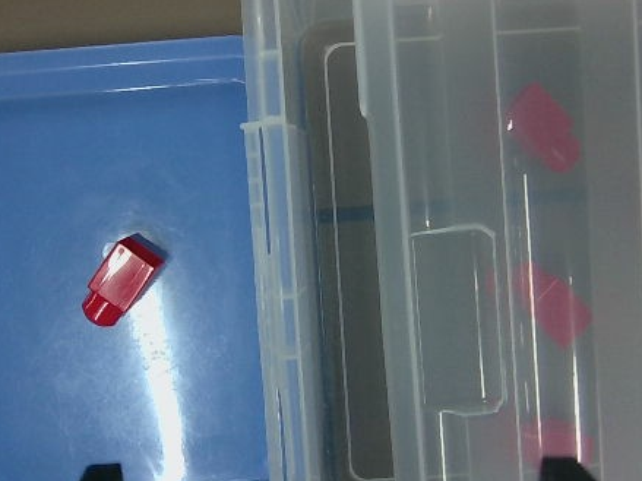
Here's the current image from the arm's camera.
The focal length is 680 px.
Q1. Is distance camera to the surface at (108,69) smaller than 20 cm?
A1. No

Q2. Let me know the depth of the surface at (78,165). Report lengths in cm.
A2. 45.7 cm

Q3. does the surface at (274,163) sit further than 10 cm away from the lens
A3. Yes

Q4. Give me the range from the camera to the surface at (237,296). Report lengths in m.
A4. 0.472 m

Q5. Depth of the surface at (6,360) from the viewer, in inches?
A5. 18.4 in

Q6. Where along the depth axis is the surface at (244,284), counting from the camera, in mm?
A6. 471 mm

